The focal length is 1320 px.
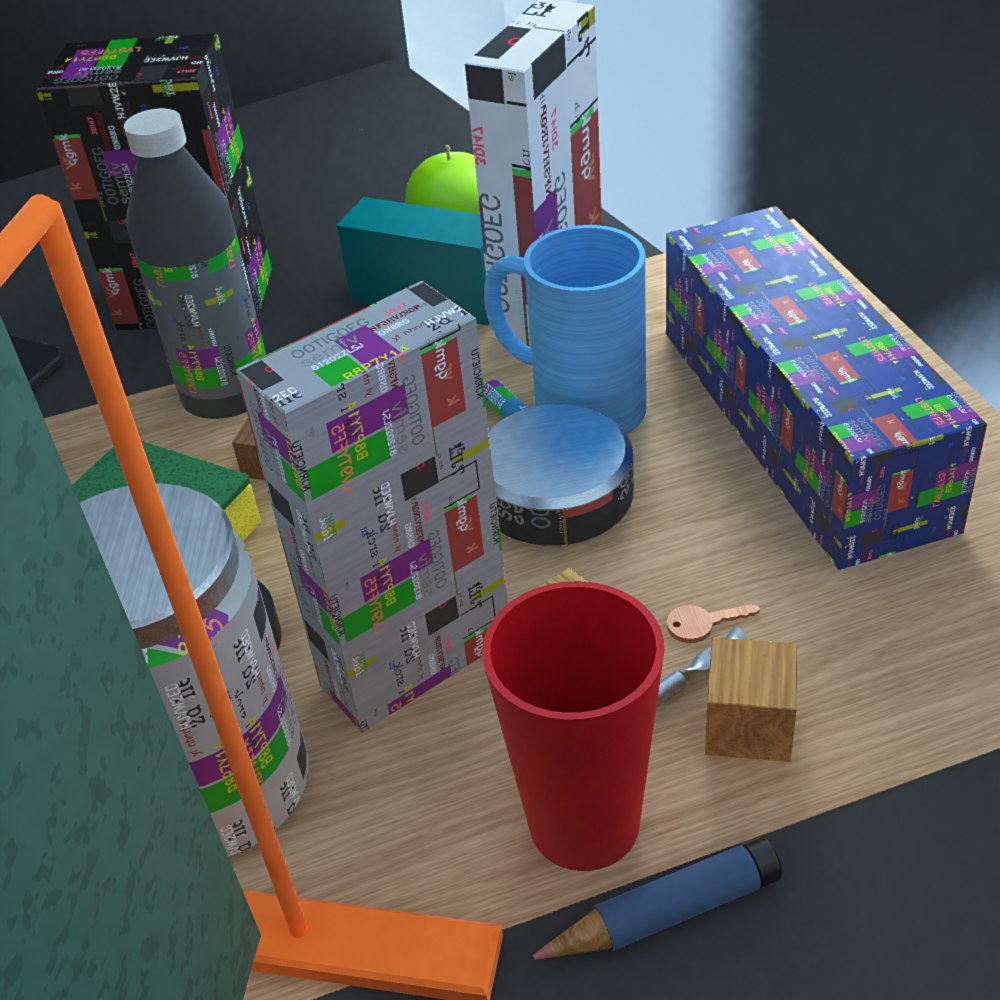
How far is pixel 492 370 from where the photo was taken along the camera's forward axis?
815mm

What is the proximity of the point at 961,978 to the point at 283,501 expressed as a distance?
32.4cm

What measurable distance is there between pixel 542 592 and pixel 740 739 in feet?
0.424

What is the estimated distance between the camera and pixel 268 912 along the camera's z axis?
53.6 cm

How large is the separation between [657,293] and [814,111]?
0.265 meters

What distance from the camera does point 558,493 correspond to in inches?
26.55

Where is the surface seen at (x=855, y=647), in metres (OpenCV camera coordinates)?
(0.170, 0.070, 0.629)

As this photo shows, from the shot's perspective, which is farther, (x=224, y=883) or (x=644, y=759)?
(x=644, y=759)

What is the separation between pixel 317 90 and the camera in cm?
113.2

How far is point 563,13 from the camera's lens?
2.474ft

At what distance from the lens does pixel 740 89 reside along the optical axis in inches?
42.78

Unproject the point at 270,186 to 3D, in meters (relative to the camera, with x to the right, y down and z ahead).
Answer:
(-0.176, -0.241, 1.013)

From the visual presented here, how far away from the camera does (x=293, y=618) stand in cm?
67.3

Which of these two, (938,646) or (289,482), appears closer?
(289,482)

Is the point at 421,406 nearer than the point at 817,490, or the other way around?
the point at 421,406

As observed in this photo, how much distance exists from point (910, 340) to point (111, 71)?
0.504m

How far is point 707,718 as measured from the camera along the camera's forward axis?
57.3 centimetres
